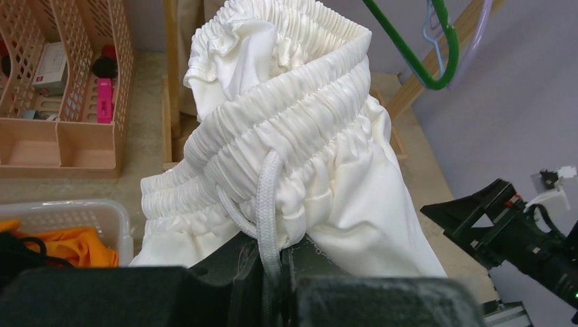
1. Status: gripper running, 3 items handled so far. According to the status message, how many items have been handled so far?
3 items
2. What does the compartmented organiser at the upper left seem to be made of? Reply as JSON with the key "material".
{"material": "plastic"}
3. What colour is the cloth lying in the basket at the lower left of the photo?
The cloth in that basket is orange.
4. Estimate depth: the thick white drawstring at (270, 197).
About 9.1 cm
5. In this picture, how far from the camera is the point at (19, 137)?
About 48.7 cm
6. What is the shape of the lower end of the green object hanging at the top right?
A curved hook or loop
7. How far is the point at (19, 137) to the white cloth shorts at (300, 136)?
About 60.6 cm
